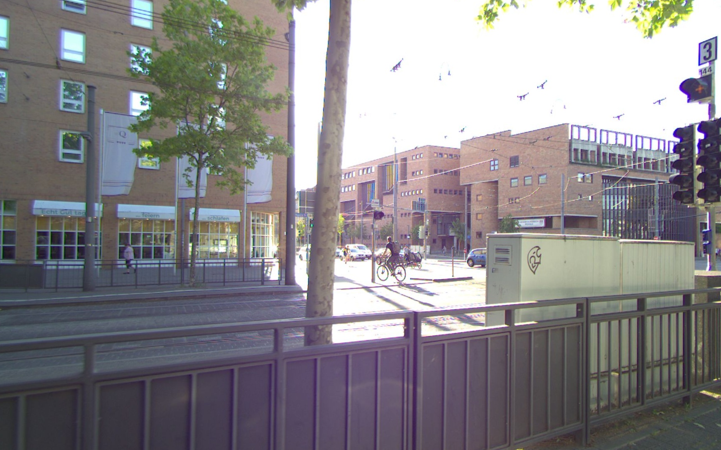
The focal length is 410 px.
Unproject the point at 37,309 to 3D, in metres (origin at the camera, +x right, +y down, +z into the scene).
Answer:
(-7.23, 1.82, 9.44)

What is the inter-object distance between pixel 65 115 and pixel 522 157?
62.9 meters

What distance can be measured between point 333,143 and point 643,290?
273 cm

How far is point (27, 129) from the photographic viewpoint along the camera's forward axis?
915 inches

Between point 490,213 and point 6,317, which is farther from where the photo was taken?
point 490,213

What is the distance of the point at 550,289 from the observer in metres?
3.06

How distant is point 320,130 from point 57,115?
27526 mm

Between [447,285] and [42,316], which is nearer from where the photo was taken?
[42,316]

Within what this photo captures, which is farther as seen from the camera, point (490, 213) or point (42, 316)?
point (490, 213)

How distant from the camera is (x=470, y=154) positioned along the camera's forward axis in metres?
77.3

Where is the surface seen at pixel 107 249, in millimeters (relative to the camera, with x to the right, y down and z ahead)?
(-14834, 1369, 24691)

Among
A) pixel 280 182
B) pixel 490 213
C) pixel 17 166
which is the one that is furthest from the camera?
pixel 490 213

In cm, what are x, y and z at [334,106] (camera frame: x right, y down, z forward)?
(-16, -71, 260)

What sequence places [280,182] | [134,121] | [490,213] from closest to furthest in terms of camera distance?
[134,121] → [280,182] → [490,213]

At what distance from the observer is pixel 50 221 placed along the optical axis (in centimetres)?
2379

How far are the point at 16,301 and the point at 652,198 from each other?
70.7m

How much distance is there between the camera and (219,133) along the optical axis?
15927 mm

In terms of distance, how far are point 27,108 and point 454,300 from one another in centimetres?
2525

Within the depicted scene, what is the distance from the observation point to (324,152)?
2570 millimetres

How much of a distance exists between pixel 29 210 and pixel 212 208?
368 inches

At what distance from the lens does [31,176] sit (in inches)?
913

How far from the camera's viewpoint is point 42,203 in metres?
23.1

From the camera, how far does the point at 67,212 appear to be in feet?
79.0
